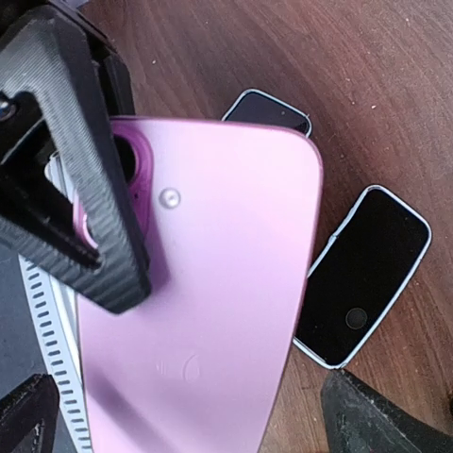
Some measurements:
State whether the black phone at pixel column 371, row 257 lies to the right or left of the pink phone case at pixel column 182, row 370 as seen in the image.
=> right
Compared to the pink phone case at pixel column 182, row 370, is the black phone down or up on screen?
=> up
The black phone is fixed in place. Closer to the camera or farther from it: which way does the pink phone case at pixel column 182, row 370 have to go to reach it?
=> farther
